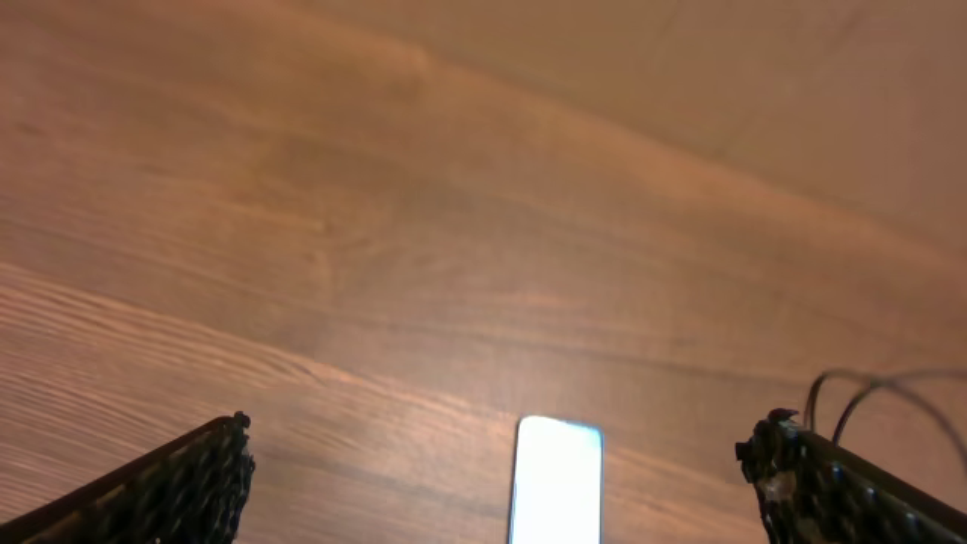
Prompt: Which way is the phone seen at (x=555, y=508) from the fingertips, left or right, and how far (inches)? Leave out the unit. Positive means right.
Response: +2.3

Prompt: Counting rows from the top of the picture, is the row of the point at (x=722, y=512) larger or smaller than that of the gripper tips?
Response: larger

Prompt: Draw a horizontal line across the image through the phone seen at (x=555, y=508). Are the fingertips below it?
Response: no

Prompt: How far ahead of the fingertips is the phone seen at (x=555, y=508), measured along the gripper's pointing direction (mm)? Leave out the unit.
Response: 202

